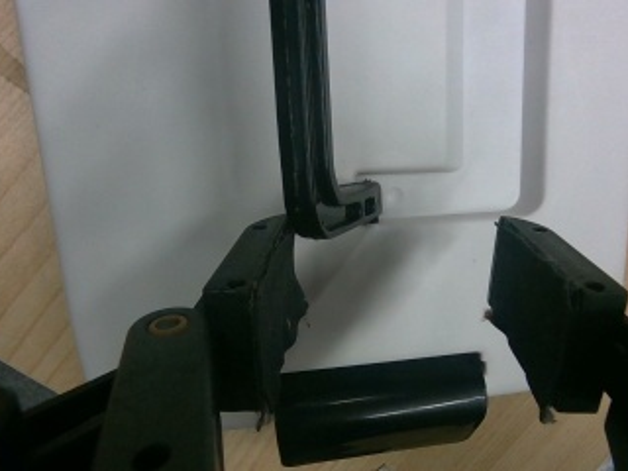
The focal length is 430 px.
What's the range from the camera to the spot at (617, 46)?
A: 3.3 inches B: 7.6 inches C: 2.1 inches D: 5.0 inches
D
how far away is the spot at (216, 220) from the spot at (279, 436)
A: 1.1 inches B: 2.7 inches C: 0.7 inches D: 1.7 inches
B
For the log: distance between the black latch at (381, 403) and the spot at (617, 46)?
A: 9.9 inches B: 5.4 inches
B
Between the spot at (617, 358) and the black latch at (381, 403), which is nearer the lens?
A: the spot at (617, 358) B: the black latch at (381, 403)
A
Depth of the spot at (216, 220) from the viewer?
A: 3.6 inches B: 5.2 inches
B
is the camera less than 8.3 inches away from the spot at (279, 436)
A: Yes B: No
A
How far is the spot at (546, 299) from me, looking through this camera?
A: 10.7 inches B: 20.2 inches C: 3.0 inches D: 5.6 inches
C
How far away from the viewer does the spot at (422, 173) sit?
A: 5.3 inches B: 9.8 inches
A
